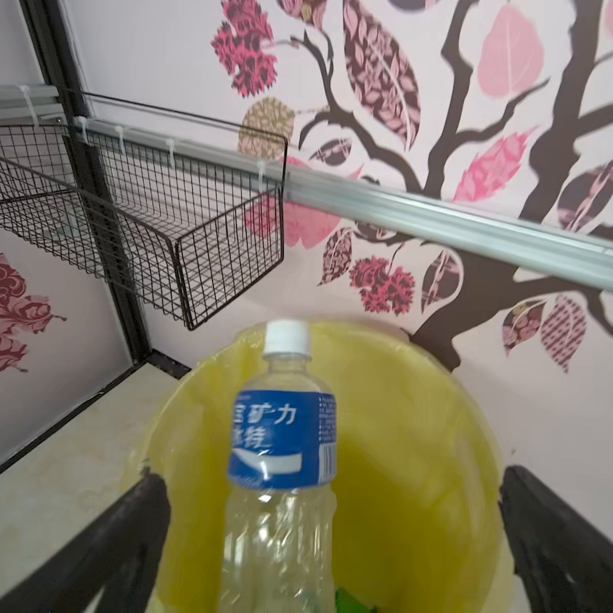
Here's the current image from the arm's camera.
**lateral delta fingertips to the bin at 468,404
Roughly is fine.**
Right: 120 millimeters.

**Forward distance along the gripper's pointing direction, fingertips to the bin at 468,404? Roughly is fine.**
Approximately 163 millimeters.

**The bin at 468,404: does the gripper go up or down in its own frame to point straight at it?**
Down.

